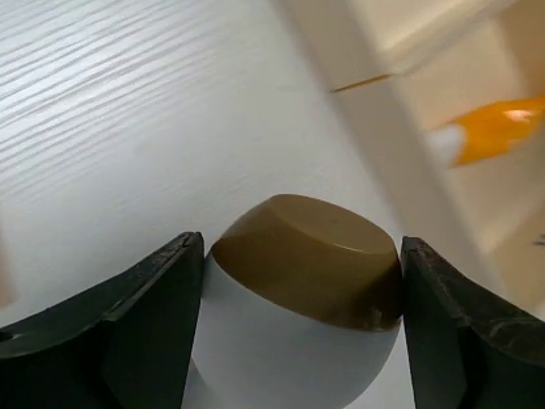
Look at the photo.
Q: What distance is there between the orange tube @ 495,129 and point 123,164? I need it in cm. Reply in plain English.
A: approx 23.5 cm
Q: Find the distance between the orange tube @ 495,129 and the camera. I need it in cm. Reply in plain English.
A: That's 33.0 cm.
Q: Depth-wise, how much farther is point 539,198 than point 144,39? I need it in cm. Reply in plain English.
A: Looks like 9.8 cm.
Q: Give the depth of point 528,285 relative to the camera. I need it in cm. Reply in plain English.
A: The depth is 30.4 cm.
